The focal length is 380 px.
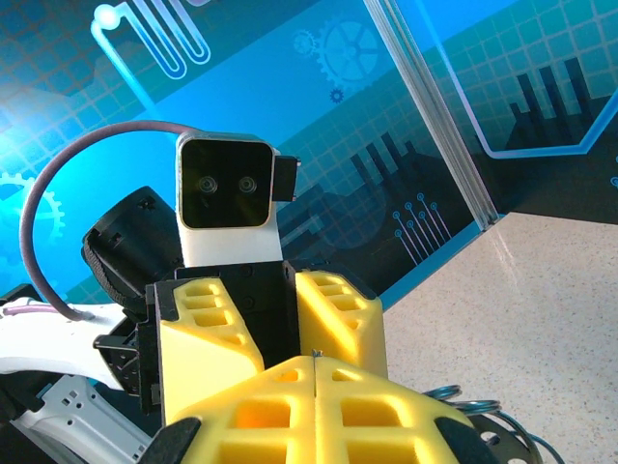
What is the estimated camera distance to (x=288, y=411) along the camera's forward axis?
0.230ft

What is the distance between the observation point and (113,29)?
663 mm

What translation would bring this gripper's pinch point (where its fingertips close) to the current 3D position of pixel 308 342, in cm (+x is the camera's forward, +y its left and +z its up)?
(6.1, 0.2, -0.9)

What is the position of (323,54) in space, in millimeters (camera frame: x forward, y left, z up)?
(776, -28, 373)

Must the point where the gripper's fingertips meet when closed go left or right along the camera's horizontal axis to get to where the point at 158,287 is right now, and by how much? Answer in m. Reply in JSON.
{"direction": "left", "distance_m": 0.058}

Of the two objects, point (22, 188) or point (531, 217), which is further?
point (531, 217)

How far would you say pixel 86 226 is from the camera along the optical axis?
700 millimetres

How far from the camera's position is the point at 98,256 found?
0.231m

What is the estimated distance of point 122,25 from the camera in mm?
665

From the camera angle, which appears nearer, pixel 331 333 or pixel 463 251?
pixel 331 333

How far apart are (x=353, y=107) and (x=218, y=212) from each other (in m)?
0.698

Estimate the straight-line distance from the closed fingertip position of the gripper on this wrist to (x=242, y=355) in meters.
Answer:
0.022

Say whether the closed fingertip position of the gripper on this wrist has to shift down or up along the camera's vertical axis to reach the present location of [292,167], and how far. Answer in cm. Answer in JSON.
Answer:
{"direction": "up", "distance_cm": 6.8}

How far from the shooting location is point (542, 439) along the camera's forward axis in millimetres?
422

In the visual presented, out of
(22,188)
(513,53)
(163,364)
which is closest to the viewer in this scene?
(163,364)

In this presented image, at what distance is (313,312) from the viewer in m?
0.148

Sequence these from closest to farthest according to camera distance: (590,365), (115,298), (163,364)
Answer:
(163,364), (115,298), (590,365)

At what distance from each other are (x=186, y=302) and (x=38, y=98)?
720mm

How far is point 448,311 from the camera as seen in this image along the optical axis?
27.36 inches

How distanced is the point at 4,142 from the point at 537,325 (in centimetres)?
91.8

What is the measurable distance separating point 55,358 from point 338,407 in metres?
0.359

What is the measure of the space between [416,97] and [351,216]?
0.298m

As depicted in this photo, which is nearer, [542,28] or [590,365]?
[590,365]

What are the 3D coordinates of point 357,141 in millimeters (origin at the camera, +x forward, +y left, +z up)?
(824, -103, 205)

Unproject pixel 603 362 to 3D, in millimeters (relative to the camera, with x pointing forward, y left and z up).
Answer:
(458, -358, -154)

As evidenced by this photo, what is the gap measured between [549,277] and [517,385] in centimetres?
22.0

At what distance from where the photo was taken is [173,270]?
9.42 inches
